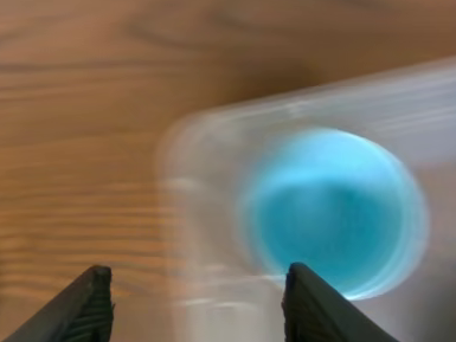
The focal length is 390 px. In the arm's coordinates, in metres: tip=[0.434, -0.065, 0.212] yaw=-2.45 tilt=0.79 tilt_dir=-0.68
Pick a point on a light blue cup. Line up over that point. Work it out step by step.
Light blue cup: at (332, 206)
Going straight down, the gripper lands at: (243, 277)
Offset right in the image ≈ 0.052 m
Offset up in the image ≈ 0.035 m
Image right, in the arm's axes = (cos(yaw), sin(yaw)) = (cos(-2.45), sin(-2.45)) = (-0.770, -0.638)
Image up, in the arm's axes = (-sin(yaw), cos(yaw)) = (0.638, -0.770)
Move = offset right × image right + offset up × image up = 0.052 × (-0.770, -0.638) + 0.035 × (0.638, -0.770) = (-0.018, -0.060) m
New position = tip + move = (0.434, -0.065) + (-0.018, -0.060) = (0.416, -0.125) m
Length of the move = √((-0.018)² + (-0.060)²) = 0.063 m
Already lined up (within 0.02 m)? 0.063 ≥ 0.02, so no
